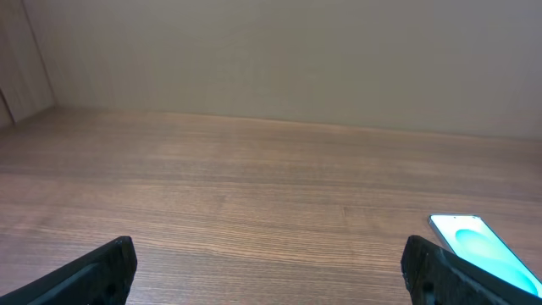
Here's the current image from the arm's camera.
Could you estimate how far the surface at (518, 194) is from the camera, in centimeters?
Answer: 42.9
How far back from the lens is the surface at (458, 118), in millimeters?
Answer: 604
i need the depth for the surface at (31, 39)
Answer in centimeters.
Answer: 58.4
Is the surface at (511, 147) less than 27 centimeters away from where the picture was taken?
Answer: No.
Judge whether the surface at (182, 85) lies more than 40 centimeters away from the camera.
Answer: Yes.
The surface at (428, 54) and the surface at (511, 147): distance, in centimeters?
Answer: 27.2
